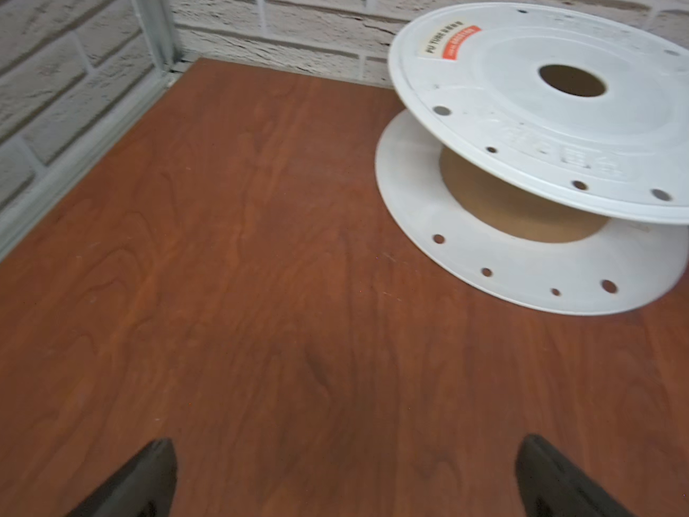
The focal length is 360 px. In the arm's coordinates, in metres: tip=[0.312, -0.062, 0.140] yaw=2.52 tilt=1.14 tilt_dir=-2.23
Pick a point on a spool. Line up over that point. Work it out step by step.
Spool: pixel (573, 138)
Where the gripper would land: (328, 501)
Error right in the picture ≈ 0.156 m
Error up in the picture ≈ 0.183 m
Picture right, in the arm's axes = (cos(yaw), sin(yaw)) = (cos(2.52), sin(2.52)) = (-0.813, 0.582)
Picture up, in the arm's axes = (-sin(yaw), cos(yaw)) = (-0.582, -0.813)
Move = error right × picture right + error up × picture up = 0.156 × (-0.813, 0.582) + 0.183 × (-0.582, -0.813) = (-0.233, -0.058) m
New position = tip + move = (0.312, -0.062) + (-0.233, -0.058) = (0.079, -0.120) m
Distance to move = √((-0.233)² + (-0.058)²) = 0.240 m
Already lined up (within 0.02 m)? 0.240 ≥ 0.02, so no
